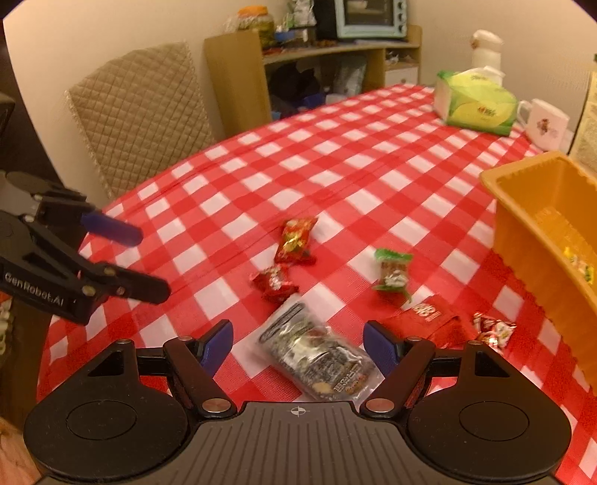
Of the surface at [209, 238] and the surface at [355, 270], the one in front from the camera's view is the surface at [355, 270].
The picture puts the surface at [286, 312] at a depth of 17 cm.
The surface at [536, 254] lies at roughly 15 cm from the camera.
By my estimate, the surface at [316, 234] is 24 cm from the camera.
